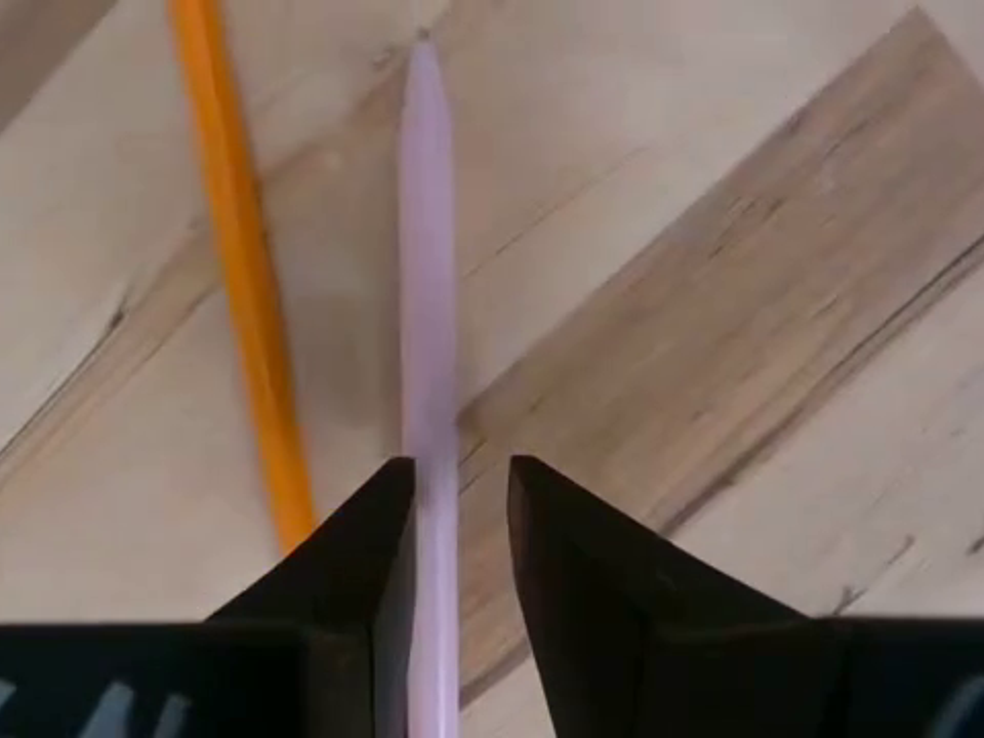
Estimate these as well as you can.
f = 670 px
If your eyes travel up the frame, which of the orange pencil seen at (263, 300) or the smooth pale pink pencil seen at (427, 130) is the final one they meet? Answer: the smooth pale pink pencil
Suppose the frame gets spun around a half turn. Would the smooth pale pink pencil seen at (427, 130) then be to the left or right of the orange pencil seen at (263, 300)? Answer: left
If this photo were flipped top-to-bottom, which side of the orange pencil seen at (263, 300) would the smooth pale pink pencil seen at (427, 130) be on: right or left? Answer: right
